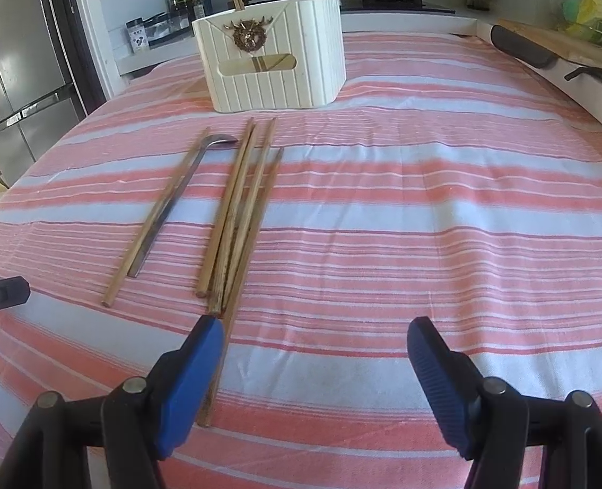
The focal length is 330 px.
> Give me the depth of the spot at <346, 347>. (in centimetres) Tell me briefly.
14.4 cm.
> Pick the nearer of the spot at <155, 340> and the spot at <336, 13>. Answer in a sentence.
I'd say the spot at <155, 340>.
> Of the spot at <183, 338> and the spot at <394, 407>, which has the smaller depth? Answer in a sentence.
That would be the spot at <394, 407>.
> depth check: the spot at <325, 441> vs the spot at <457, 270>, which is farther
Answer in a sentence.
The spot at <457, 270> is the farther one.
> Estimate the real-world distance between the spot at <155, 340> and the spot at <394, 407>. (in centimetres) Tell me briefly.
About 12.3 cm apart.
